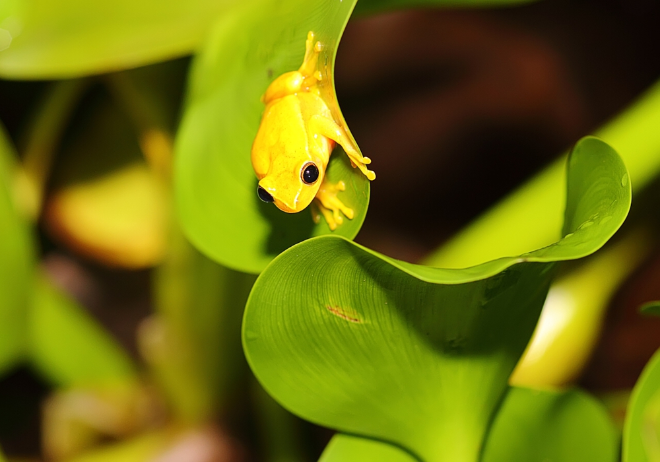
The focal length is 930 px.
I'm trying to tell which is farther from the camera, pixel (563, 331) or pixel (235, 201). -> It would be pixel (563, 331).
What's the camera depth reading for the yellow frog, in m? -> Roughly 0.130 meters.
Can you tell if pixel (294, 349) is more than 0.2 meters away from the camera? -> no
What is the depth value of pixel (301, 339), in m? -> Somewhere near 0.135 meters.
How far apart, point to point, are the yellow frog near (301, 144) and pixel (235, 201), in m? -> Roughly 0.020 meters.
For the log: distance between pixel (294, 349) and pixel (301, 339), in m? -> 0.002 meters
